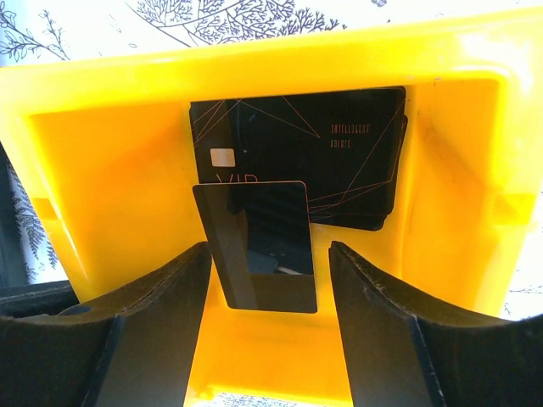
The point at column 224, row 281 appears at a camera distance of 18.6 cm.
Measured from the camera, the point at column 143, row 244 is 13.0 cm away.
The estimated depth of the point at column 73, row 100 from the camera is 7.8 cm.
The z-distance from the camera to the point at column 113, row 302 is 8.1 cm.
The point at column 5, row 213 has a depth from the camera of 19.1 cm.
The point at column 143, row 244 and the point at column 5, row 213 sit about 12.2 cm from each other.
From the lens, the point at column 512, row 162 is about 7.3 cm away.
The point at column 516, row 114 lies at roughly 6.8 cm from the camera.
